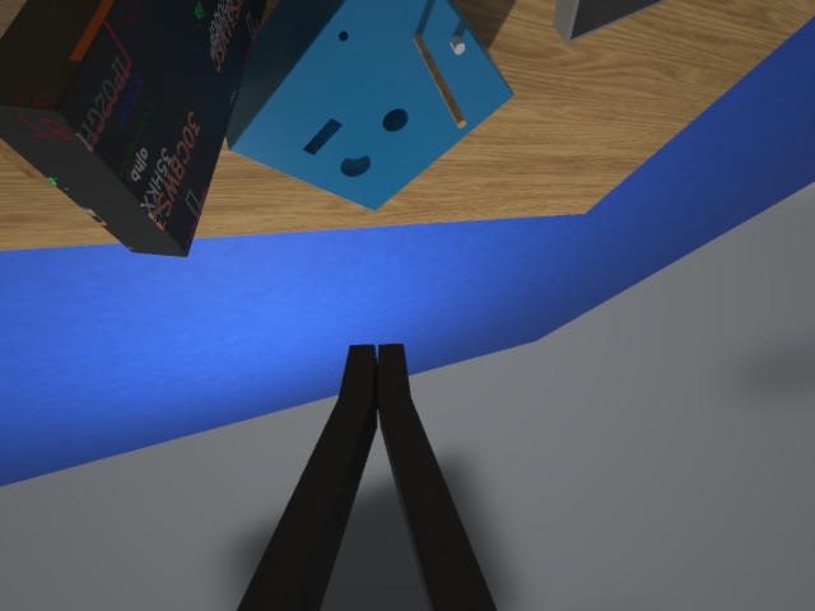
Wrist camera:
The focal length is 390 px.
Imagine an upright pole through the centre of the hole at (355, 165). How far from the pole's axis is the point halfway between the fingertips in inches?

~3 inches

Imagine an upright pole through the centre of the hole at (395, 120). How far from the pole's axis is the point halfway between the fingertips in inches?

~3 inches

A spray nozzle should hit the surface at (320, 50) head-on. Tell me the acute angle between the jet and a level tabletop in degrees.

~90°

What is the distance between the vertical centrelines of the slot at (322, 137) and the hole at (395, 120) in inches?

~2 inches

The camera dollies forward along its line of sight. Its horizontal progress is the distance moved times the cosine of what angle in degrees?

~19°

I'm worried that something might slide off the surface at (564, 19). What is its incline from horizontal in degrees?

~89°

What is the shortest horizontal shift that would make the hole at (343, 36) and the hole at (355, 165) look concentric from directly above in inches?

~3 inches

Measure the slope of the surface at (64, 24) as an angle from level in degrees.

~90°

